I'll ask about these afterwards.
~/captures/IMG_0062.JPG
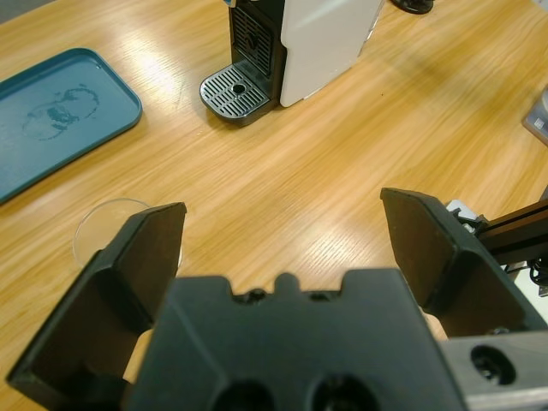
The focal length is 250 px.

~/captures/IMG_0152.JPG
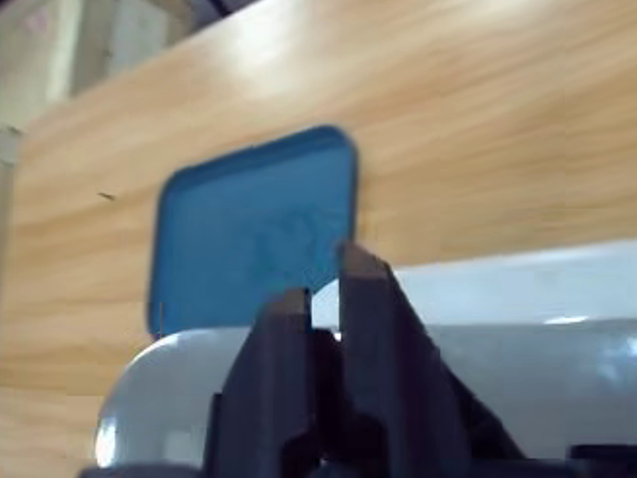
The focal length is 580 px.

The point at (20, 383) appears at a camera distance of 70.6 cm.
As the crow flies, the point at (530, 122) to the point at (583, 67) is 4.0 cm.
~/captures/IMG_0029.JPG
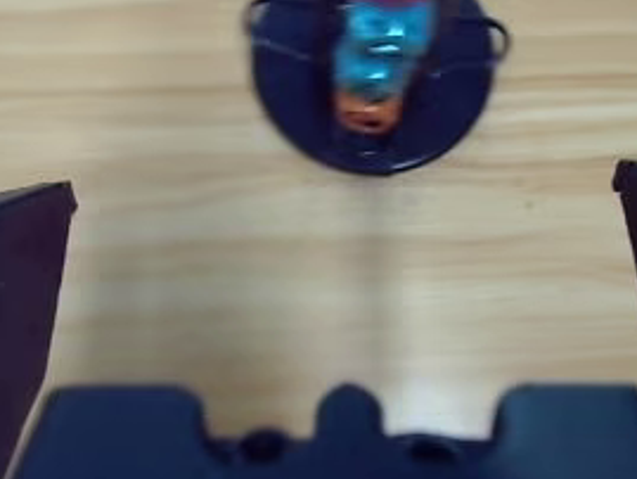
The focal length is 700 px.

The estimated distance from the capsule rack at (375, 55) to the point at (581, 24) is 15.0 cm.
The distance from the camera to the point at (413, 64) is 24.3 cm.
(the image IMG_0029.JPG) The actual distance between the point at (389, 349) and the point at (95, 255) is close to 12.9 cm.
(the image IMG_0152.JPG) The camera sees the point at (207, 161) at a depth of 53.8 cm.
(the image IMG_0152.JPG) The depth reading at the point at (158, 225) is 57.7 cm.
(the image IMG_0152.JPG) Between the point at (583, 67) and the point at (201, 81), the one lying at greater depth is the point at (201, 81).
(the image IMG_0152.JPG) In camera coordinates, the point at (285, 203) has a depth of 47.7 cm.
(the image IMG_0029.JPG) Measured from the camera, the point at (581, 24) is 32.2 cm away.
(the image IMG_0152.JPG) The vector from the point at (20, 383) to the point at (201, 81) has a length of 43.1 cm.
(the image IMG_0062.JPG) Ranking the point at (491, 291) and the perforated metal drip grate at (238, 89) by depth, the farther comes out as the perforated metal drip grate at (238, 89).
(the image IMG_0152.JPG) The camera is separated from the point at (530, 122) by 36.2 cm.
